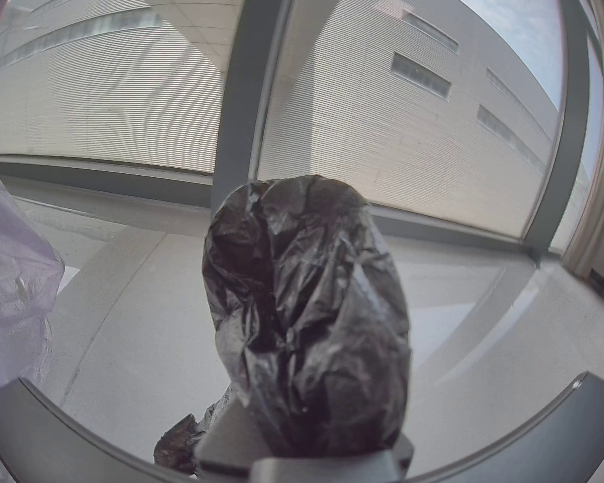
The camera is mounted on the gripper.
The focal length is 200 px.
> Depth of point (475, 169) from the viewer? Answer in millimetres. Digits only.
563
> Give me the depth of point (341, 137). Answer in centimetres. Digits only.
47.3
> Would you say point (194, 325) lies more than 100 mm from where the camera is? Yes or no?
yes
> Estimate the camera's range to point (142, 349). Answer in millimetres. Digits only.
168
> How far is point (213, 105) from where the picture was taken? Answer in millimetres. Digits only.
396
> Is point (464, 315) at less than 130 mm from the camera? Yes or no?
no
